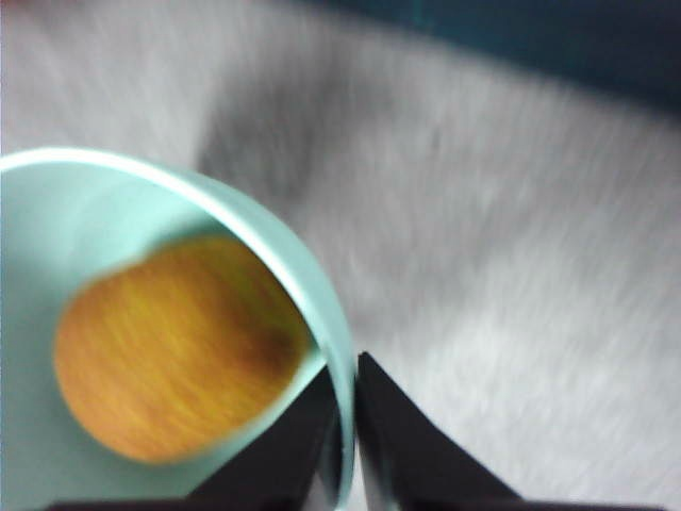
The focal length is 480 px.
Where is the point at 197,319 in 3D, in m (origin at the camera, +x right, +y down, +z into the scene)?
(-0.037, 0.016, 0.118)

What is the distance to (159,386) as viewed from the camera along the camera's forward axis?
0.119 meters

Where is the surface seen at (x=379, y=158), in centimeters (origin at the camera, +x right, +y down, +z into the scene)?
(1.1, -3.4, 16.8)

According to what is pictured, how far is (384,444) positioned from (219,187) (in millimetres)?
63

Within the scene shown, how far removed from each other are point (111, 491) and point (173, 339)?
0.206 feet

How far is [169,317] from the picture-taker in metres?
0.118

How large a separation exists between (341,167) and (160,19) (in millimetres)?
86

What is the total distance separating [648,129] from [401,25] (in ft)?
0.267

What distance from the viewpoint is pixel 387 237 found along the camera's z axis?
0.174m

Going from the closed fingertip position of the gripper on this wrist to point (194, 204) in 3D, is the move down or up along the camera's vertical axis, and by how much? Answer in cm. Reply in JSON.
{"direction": "up", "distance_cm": 4.4}

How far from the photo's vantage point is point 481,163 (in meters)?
0.159

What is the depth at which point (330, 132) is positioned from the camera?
0.170 m

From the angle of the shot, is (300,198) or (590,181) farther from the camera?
(300,198)

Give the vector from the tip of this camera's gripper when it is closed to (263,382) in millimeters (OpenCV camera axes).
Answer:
(-23, 4, 1)

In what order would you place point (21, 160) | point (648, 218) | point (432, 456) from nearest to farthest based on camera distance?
point (432, 456), point (21, 160), point (648, 218)

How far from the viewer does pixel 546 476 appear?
0.179m

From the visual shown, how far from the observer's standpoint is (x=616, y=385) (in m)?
0.165

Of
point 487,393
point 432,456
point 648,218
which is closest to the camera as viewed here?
point 432,456

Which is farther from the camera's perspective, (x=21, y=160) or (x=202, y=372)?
(x=202, y=372)

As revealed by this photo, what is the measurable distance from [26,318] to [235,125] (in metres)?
0.093

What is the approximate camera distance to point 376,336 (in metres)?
0.184

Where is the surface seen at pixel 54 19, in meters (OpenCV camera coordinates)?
(-0.115, -0.092, 0.188)

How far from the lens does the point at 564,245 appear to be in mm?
159

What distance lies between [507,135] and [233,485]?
130mm

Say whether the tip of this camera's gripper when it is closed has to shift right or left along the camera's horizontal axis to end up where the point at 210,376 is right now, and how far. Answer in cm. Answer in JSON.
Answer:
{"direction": "left", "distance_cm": 3.5}

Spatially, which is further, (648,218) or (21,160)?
(648,218)

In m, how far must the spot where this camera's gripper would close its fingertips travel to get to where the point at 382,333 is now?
0.061
